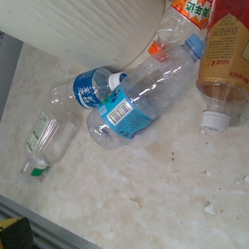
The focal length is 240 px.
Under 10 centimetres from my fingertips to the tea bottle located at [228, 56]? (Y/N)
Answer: N
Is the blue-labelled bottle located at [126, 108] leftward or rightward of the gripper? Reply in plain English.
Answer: Should be left.
